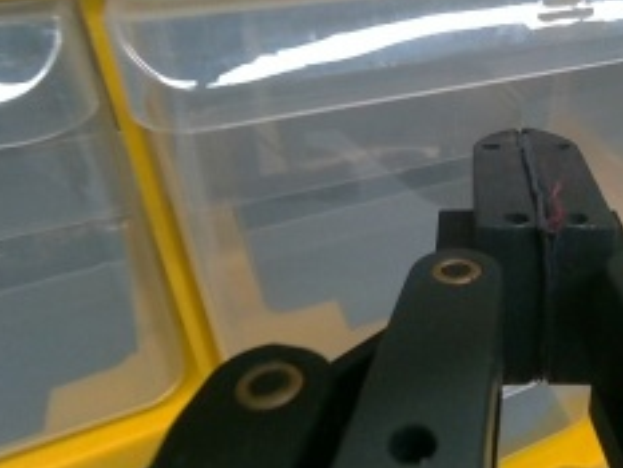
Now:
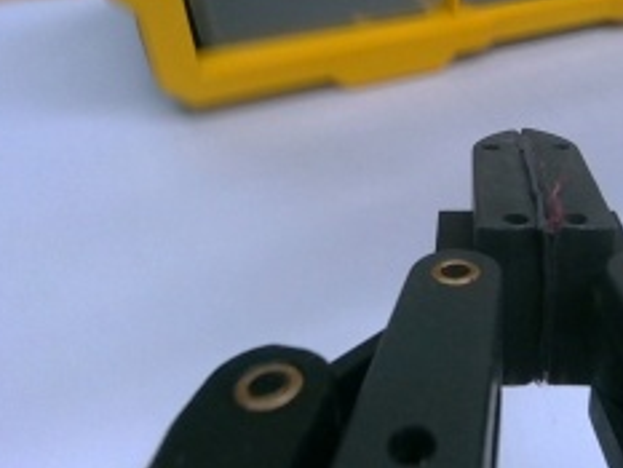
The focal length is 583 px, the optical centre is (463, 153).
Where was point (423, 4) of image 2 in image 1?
out of view
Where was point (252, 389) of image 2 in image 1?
on the gripper
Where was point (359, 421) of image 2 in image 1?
on the gripper
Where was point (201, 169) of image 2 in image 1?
out of view
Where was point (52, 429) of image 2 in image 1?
out of view
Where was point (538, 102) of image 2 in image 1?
out of view
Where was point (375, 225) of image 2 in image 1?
out of view
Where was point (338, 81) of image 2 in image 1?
out of view
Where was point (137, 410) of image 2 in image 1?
out of view
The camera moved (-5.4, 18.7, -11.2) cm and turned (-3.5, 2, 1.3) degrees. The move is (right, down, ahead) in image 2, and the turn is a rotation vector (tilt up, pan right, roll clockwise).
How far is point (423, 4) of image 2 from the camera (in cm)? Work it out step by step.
In image 1: out of view, so can't triangulate
Depth by eye ≈ 28.2 cm
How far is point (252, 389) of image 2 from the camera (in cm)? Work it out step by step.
In image 1: it moves with the camera, so can't triangulate
Depth by eye ≈ 5.8 cm
